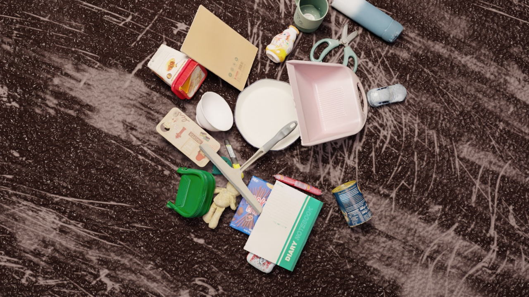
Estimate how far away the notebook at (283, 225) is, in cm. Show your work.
Opposite edges: (298, 190), (266, 260)
Actual size ≈ 21.4 cm
Size in the image = √((298 - 266)² + (260 - 190)²) = 77 px
Focal length ≈ 380 px
Depth = focal length × actual size / size in the image = 380 × 21.4 / 77 = 105.6 cm
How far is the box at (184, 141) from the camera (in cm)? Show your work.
Opposite edges: (161, 120), (209, 160)
Actual size ≈ 17.5 cm
Size in the image = √((209 - 161)² + (160 - 120)²) = 62 px
Depth = focal length × actual size / size in the image = 380 × 17.5 / 62 = 107.3 cm
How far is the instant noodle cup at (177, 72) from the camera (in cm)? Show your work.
Opposite edges: (153, 54), (199, 87)
Actual size ≈ 15.6 cm
Size in the image = √((199 - 153)² + (87 - 54)²) = 57 px
Depth = focal length × actual size / size in the image = 380 × 15.6 / 57 = 104.0 cm
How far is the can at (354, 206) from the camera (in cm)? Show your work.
Opposite edges: (343, 183), (362, 223)
Actual size ≈ 12.5 cm
Size in the image = √((362 - 343)² + (223 - 183)²) = 44 px
Depth = focal length × actual size / size in the image = 380 × 12.5 / 44 = 108.0 cm
